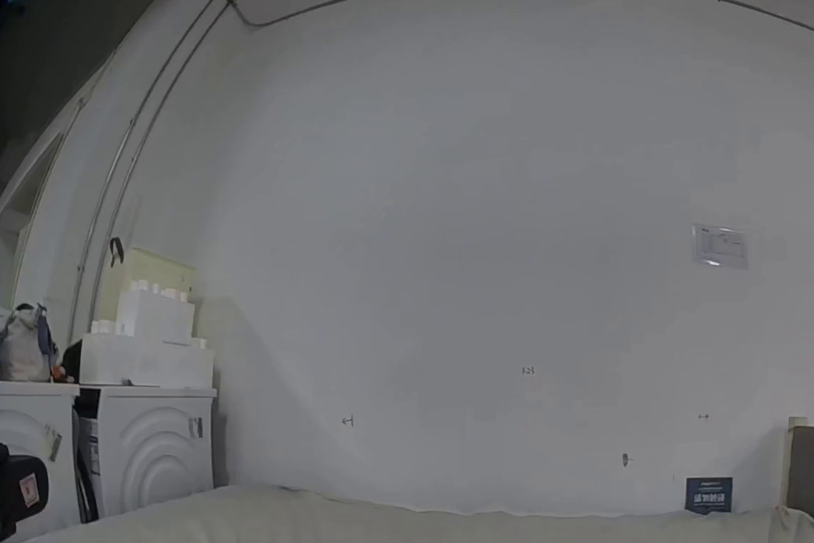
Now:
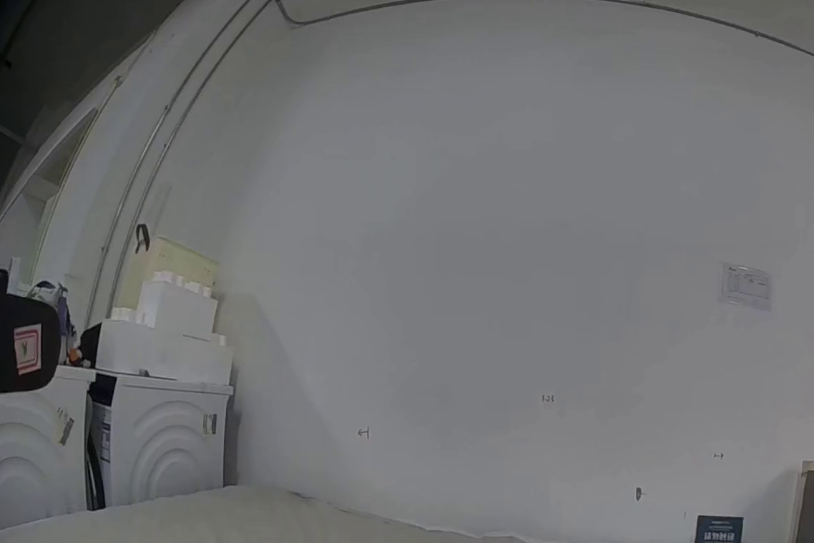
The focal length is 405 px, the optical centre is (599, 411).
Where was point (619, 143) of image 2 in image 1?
[585, 114]
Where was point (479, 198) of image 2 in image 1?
[447, 178]
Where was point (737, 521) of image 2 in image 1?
[727, 482]
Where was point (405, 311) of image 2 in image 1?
[380, 296]
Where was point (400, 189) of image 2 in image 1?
[368, 176]
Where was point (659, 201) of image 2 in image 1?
[627, 168]
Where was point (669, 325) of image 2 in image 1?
[645, 290]
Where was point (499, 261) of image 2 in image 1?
[471, 239]
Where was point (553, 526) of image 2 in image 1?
[543, 499]
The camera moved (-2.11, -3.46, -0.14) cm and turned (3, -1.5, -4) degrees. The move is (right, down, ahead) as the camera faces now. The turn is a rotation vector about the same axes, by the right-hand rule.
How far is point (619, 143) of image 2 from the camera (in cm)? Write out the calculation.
In image 1: (585, 114)
Lens distortion: too large to triangulate
Depth: about 140.2 cm
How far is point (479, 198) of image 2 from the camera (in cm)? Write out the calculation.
In image 1: (447, 178)
Lens distortion: too large to triangulate
Depth: about 134.3 cm
